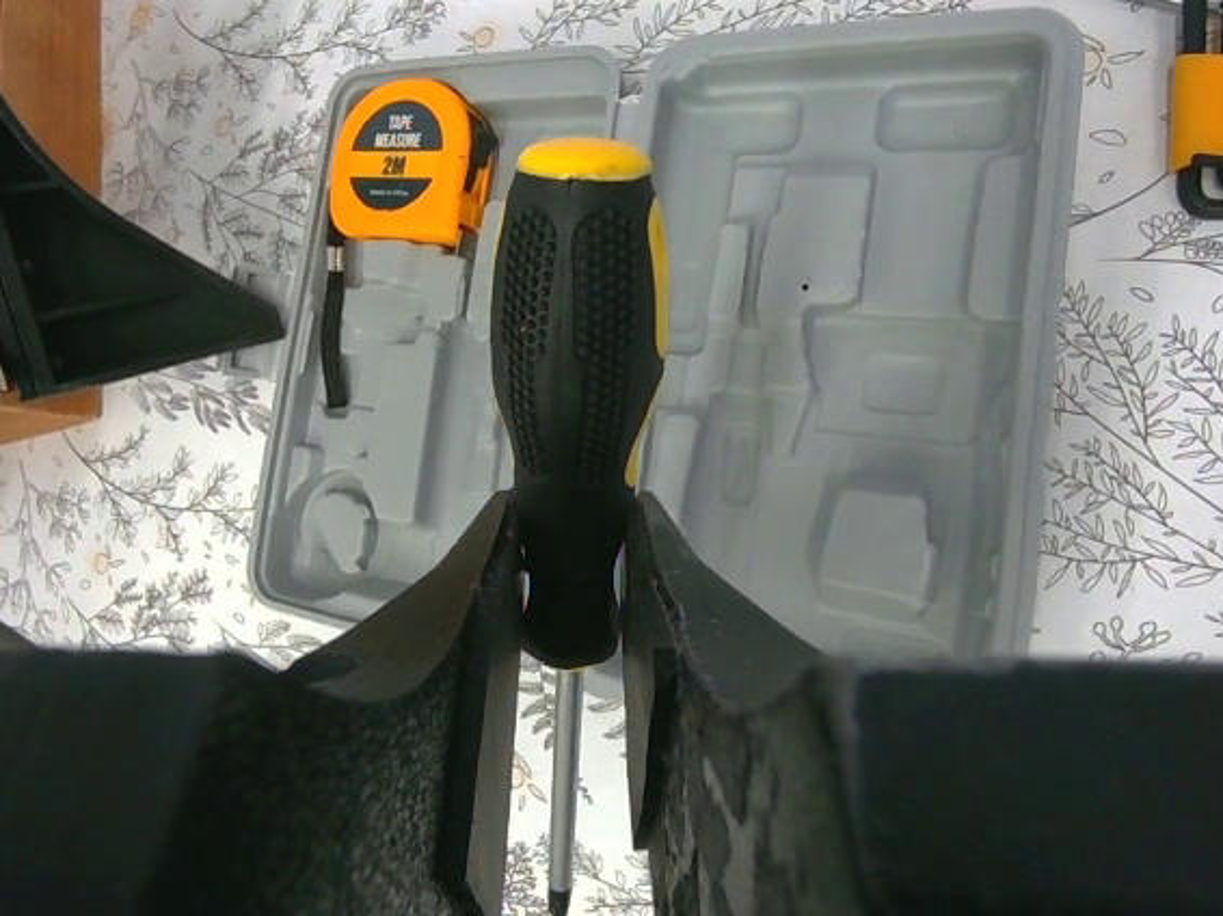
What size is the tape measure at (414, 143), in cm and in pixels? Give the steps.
True size ≈ 5.8 cm
Endpoints: (406, 239), (420, 78)
Size in the image = √((420 - 406)² + (239 - 78)²) = 162 px
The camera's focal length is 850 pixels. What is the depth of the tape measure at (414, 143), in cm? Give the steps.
Depth = focal length × true size / size in the image = 850 × 5.8 / 162 = 30.4 cm
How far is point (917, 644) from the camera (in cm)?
22.2
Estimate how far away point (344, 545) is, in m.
0.297
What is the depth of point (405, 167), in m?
0.294
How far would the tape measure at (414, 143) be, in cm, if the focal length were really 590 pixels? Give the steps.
Depth = focal length × true size / size in the image = 590 × 5.8 / 162 = 21.1 cm
